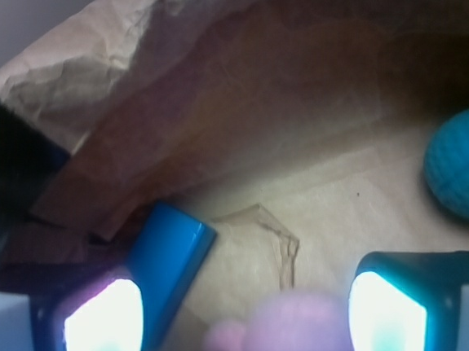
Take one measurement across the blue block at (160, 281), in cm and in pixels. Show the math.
True size ≈ 3.5 cm
Edges: (125, 263), (185, 294)
Size in the image = sqrt((185 - 125)^2 + (294 - 263)^2) = 68 px
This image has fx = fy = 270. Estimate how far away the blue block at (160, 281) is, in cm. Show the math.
Depth = focal length * true size / size in the image = 270 * 3.5 / 68 = 13.9 cm
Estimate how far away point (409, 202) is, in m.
0.12
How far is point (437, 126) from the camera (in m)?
0.12
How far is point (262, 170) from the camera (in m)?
0.14
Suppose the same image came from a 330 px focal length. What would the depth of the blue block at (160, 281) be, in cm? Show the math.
Depth = focal length * true size / size in the image = 330 * 3.5 / 68 = 17.0 cm
